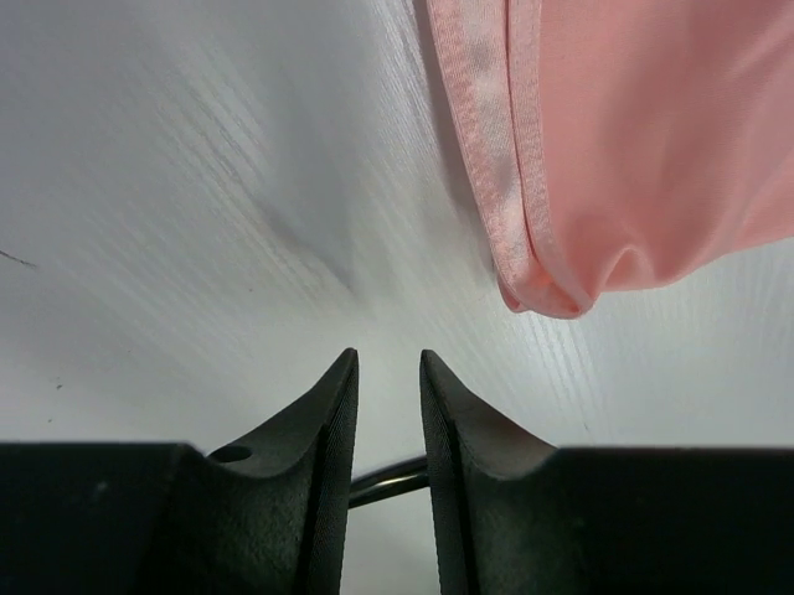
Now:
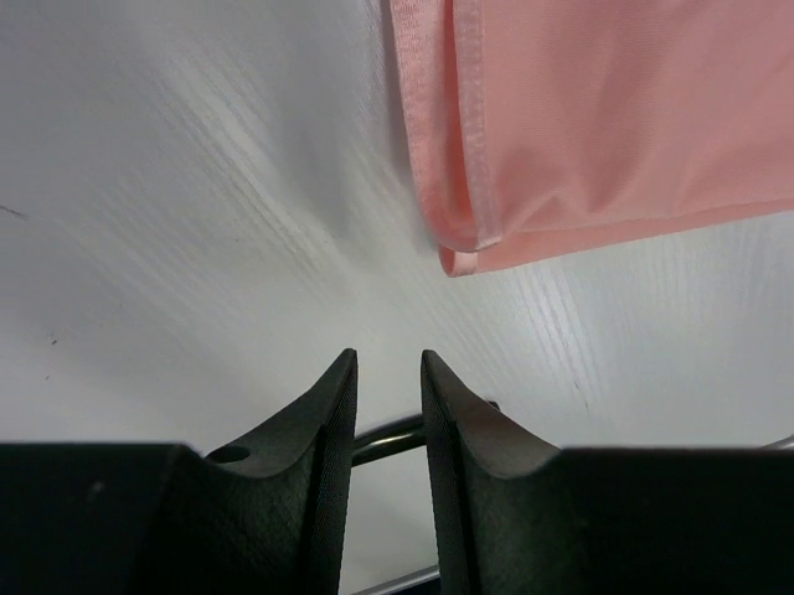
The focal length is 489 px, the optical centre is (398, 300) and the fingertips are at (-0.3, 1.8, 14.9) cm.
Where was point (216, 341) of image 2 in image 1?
[225, 385]
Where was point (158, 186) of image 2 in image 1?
[171, 237]
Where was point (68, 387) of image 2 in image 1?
[72, 429]
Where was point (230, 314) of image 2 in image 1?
[240, 360]
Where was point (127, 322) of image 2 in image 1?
[134, 368]
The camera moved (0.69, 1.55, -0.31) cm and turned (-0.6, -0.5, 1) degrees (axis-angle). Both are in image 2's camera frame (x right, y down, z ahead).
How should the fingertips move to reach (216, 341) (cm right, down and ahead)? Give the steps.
In image 1: (225, 385)
Lens distortion: small
With the camera's turn undone = (225, 385) rotated by (0.6, 0.5, -1) degrees = (232, 382)
Parallax in y = 382 - 341 = 41 px
Pixels from centre = 382 - 300 = 82 px
Depth = (focal length × move down - pixels from centre × move ahead) / parallax = (489 × 1.55 - 82 × (-0.31)) / 41 = (757.95 - (-25.42)) / 41 = 783.37 / 41 = 19.1 cm
Right of the camera = (x - centre x) × depth / focal length = (216 - 398) × 19.1 / 489 = -7.1 cm
Down from the camera = (y - centre y) × depth / focal length = (341 - 300) × 19.1 / 489 = 1.6 cm
From the fingertips = (right, down, depth) - fingertips = (-7.1, 1.6, 19.1) - (-0.3, 1.8, 14.9) = (-6.8, -0.2, 4.2) cm
Is that point where the fingertips would close? no
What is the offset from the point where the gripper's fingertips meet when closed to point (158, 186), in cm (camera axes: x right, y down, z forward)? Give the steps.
In image 1: (171, 237)
Lens distortion: small
With the camera's turn undone = (171, 237) rotated by (0.6, 0.5, -1) degrees = (175, 236)
Parallax in y = 236 - 186 = 50 px
Pixels from centre = 236 - 300 = -64 px
Depth = (focal length × move down - pixels from centre × move ahead) / parallax = (489 × 1.55 - (-64) × (-0.31)) / 50 = (757.95 - 19.84) / 50 = 738.11 / 50 = 14.8 cm
Right of the camera = (x - centre x) × depth / focal length = (158 - 398) × 14.8 / 489 = -7.3 cm
Down from the camera = (y - centre y) × depth / focal length = (186 - 300) × 14.8 / 489 = -3.5 cm
From the fingertips = (right, down, depth) - fingertips = (-7.3, -3.5, 14.8) - (-0.3, 1.8, 14.9) = (-7.0, -5.3, -0.1) cm
Is that point where the fingertips would close? no
